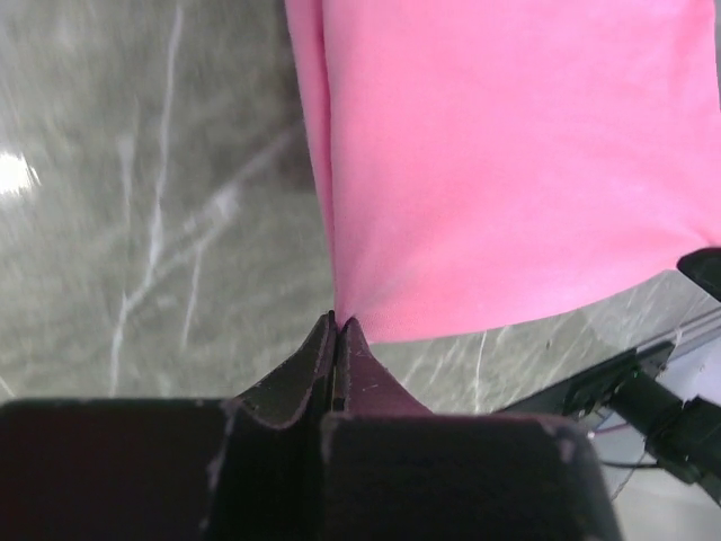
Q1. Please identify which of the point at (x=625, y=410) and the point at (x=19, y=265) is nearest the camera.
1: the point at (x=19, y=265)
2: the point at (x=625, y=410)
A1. 1

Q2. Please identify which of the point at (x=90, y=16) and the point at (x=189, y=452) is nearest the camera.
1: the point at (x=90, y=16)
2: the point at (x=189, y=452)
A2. 2

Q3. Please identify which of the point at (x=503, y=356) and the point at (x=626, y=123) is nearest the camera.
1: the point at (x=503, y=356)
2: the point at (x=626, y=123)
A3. 2

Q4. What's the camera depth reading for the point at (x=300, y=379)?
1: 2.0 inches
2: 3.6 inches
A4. 2

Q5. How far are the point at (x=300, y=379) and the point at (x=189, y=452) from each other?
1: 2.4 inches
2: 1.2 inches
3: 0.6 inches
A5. 1

